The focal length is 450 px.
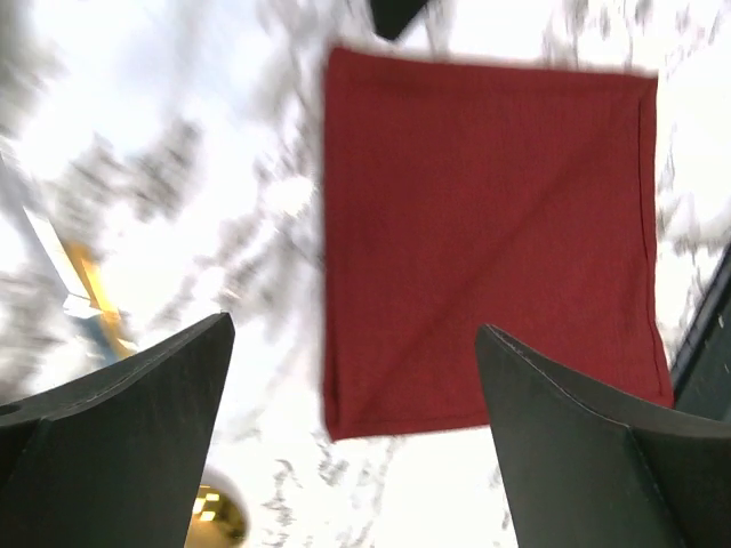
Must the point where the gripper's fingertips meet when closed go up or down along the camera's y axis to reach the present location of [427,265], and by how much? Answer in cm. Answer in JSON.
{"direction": "up", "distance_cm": 2.8}

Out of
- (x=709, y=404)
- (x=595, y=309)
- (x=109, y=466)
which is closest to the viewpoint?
(x=109, y=466)

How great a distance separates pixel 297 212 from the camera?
0.287m

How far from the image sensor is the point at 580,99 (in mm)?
322

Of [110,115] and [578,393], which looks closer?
[578,393]

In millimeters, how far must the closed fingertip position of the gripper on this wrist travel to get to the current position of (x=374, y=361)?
144

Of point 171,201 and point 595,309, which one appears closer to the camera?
point 171,201

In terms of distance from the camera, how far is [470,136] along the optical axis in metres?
0.305

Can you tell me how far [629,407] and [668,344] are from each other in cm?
31.9

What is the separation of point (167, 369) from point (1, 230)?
22.1 centimetres

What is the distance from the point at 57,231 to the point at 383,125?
0.208 metres

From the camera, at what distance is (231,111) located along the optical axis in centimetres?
28.0

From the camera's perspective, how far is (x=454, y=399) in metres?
0.299

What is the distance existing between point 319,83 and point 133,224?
0.147m

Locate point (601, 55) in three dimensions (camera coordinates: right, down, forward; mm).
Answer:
(176, -169, 334)

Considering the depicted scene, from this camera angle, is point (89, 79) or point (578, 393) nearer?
point (578, 393)

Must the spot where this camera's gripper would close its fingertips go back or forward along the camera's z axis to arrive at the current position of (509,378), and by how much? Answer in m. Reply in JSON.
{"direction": "back", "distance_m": 0.033}

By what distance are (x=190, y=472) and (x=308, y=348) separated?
163 mm

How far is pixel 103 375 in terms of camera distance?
3.87 inches

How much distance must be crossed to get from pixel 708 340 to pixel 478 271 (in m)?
0.207

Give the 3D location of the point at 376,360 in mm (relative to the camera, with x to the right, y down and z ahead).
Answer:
(5, 52, 289)

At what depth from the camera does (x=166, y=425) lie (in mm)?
109

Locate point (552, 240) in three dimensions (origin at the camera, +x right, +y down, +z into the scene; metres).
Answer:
(0.131, -0.028, 0.317)

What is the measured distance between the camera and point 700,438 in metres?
0.051

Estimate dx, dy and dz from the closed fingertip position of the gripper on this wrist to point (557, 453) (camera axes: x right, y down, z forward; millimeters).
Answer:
(44, 16, -62)

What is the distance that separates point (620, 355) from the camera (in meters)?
0.325

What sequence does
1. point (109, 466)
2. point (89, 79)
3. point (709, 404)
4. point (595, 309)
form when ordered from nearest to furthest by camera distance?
point (109, 466) < point (89, 79) < point (595, 309) < point (709, 404)
